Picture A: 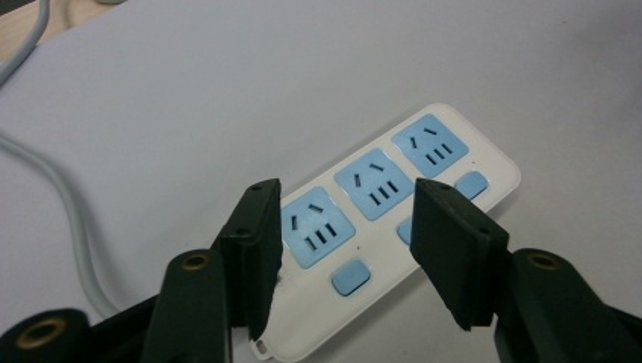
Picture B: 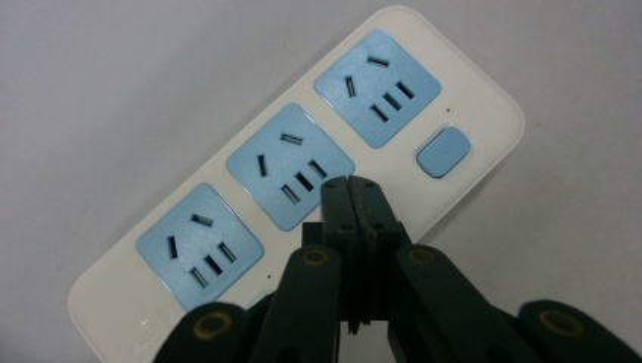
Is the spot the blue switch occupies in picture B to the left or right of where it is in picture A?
Right
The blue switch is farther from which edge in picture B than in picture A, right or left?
Left
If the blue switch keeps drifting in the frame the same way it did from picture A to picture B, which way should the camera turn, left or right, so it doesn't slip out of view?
Right
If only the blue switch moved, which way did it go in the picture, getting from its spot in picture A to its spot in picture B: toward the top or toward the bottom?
Toward the top
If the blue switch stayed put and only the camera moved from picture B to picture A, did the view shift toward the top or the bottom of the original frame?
The top
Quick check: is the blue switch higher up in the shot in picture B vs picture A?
Yes
